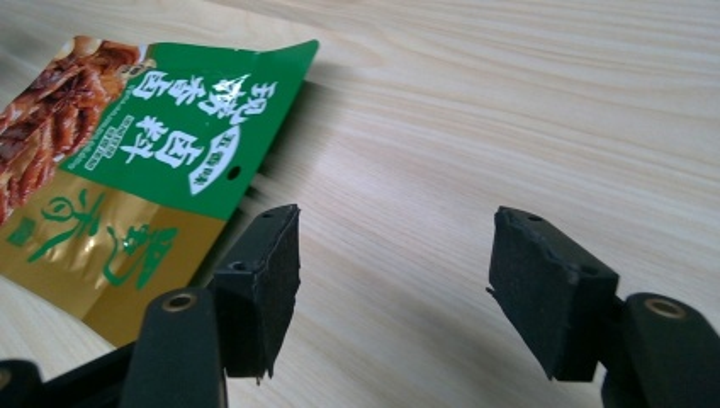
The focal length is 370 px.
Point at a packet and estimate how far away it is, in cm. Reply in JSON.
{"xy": [138, 128], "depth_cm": 20.5}
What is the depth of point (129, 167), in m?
0.192
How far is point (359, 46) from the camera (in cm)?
21.3
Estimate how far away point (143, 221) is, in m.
0.173
